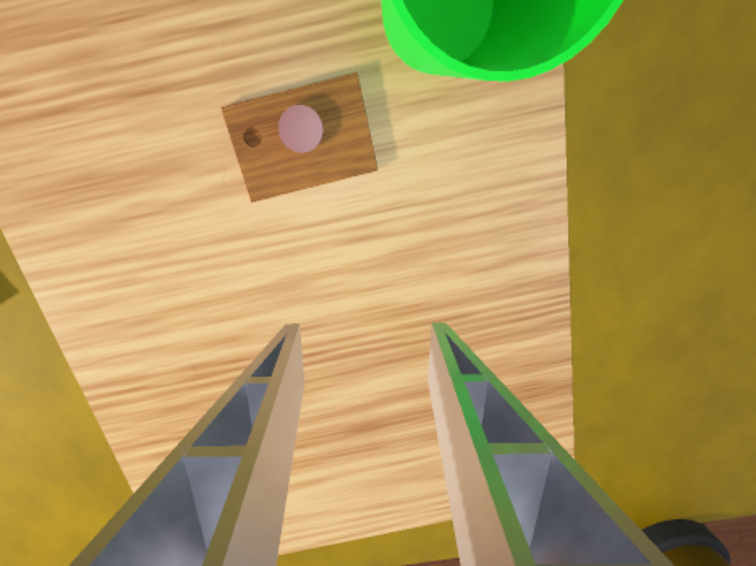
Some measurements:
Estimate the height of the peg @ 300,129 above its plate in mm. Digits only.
7

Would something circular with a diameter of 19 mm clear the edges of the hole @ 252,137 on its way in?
no

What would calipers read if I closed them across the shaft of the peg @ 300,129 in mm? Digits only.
23

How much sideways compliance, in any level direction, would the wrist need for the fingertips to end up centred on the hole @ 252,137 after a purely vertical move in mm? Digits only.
68

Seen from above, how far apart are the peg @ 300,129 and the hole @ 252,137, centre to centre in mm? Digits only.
26

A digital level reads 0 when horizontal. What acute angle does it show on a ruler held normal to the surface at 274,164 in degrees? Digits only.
90

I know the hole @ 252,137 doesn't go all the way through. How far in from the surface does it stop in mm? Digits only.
4

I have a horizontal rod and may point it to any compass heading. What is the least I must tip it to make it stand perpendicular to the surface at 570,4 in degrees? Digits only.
7

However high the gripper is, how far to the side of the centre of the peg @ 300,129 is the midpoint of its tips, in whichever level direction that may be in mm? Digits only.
57

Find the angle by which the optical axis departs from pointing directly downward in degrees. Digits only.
18

